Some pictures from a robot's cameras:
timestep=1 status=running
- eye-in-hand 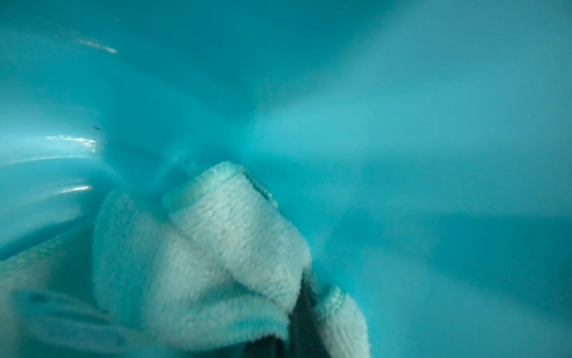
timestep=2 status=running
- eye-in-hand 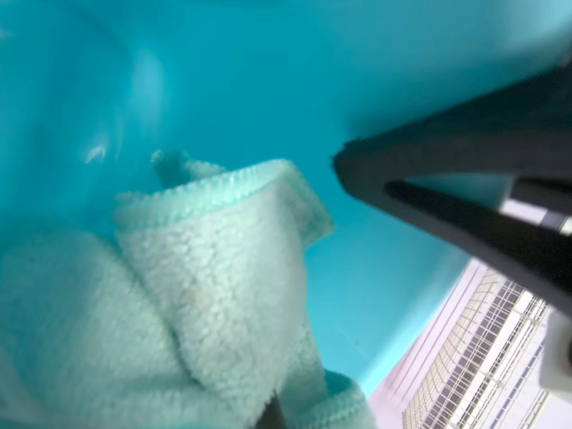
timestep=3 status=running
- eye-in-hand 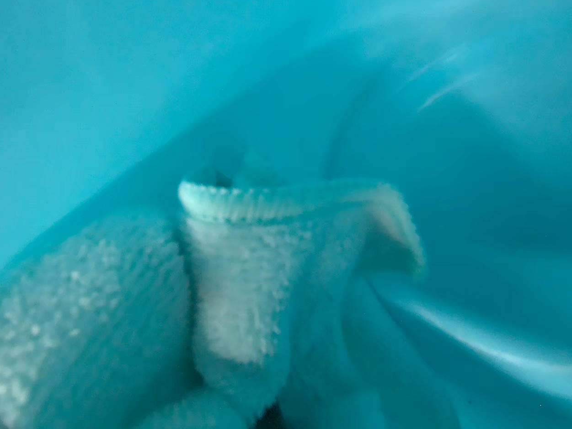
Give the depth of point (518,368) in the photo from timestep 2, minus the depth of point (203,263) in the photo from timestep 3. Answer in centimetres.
44.6 cm
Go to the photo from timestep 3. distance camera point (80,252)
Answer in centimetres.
5.9 cm
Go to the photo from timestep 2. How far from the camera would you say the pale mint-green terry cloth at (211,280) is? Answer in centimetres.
6.5 cm
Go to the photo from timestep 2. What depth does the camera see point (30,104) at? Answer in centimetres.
12.8 cm
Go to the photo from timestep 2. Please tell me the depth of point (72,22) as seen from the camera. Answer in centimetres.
12.7 cm
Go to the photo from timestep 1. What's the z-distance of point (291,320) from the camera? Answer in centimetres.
6.5 cm
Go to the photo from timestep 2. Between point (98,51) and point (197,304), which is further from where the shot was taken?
point (98,51)
